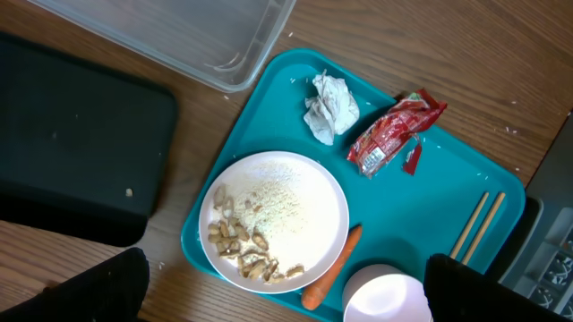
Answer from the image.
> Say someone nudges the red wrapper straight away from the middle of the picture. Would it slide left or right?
Right.
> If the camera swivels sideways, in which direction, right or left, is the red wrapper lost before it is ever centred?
Left.
